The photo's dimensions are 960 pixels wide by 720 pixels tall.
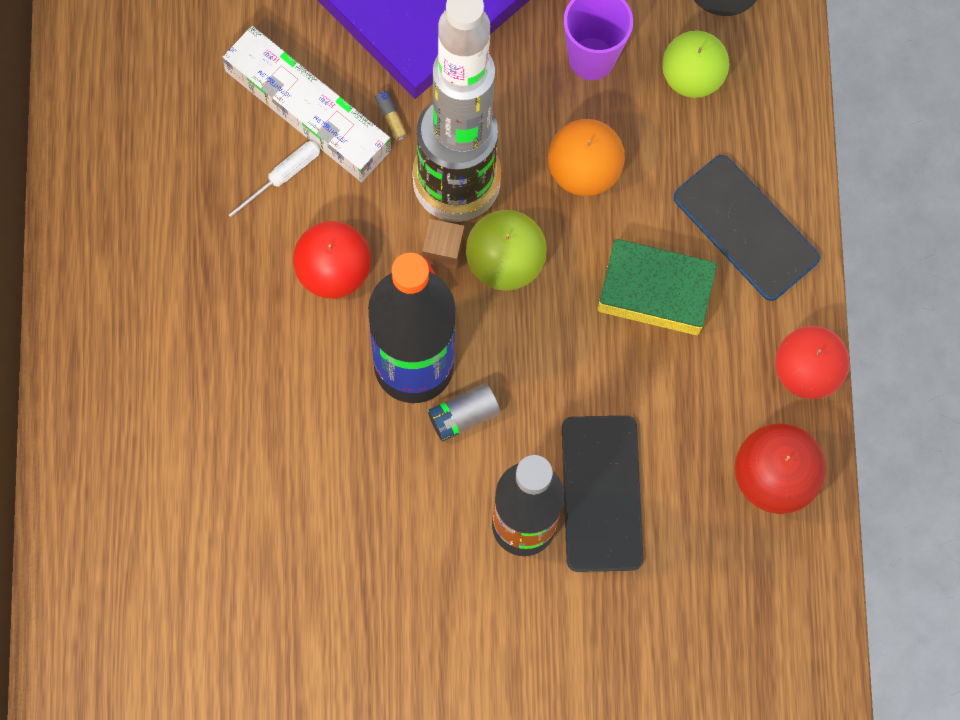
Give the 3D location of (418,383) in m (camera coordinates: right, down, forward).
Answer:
(-0.056, 0.021, 2.024)

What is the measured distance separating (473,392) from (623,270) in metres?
0.185

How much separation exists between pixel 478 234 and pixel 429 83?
0.609 feet

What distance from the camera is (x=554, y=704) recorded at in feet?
6.643

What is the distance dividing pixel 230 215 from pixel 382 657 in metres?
0.449

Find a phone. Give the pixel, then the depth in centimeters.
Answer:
(746, 227), 213.9 centimeters

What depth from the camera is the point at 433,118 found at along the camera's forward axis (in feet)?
6.512

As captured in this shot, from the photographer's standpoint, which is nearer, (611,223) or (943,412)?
(611,223)

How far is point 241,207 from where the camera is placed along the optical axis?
213.3 centimetres

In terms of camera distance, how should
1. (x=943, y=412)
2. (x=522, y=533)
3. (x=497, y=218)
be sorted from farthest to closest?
(x=943, y=412) → (x=497, y=218) → (x=522, y=533)

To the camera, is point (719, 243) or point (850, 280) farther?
point (850, 280)

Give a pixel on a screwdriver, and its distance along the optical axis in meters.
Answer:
(287, 169), 2.137 meters

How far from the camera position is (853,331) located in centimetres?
276.4

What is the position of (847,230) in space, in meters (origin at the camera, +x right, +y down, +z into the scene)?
(0.464, -0.164, 2.798)

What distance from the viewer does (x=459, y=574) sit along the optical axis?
205.4 centimetres

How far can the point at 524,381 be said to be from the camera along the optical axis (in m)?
2.103

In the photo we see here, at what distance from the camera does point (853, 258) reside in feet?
9.148

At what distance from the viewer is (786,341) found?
6.789 feet

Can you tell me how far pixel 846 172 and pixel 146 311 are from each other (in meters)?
1.072
